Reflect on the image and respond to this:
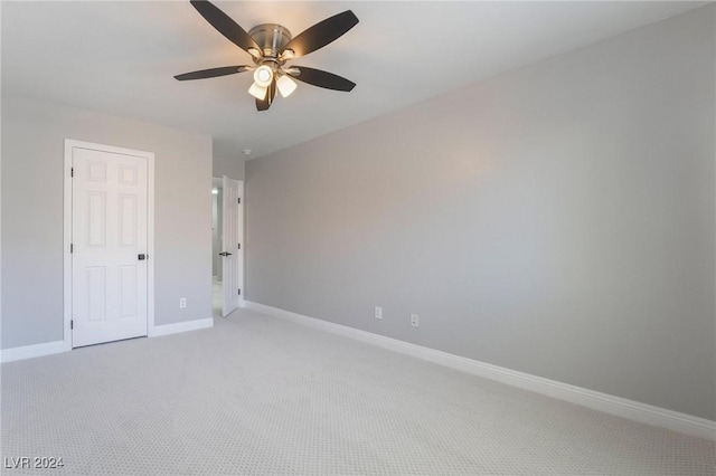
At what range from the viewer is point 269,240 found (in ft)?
16.6

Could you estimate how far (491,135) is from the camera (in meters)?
2.75

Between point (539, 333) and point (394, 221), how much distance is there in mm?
1622

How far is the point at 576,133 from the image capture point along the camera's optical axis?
7.66 feet

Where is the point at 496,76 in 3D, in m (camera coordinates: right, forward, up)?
(1.11, 2.71, 1.30)

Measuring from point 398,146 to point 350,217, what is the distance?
3.18 feet

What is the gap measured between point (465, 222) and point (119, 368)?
3234mm

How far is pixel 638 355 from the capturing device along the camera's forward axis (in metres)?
2.11

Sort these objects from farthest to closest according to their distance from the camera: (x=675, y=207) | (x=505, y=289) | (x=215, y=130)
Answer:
(x=215, y=130)
(x=505, y=289)
(x=675, y=207)

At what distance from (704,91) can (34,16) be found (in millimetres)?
3877

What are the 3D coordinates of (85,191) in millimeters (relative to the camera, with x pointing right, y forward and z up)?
(-2785, 3445, 475)

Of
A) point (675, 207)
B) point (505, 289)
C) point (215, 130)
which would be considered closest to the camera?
point (675, 207)

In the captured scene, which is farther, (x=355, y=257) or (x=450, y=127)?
(x=355, y=257)

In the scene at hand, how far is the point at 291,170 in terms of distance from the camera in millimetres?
4695

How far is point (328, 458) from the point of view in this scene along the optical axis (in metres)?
1.73

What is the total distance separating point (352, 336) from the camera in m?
3.83

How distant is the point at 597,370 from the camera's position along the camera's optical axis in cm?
225

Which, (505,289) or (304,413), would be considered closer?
(304,413)

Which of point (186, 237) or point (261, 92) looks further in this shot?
point (186, 237)

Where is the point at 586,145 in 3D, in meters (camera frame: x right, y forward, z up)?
(1.56, 2.29, 0.63)

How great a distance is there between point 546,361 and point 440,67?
2.33 metres

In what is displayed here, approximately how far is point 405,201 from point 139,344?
3153 millimetres

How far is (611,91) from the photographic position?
2207 millimetres
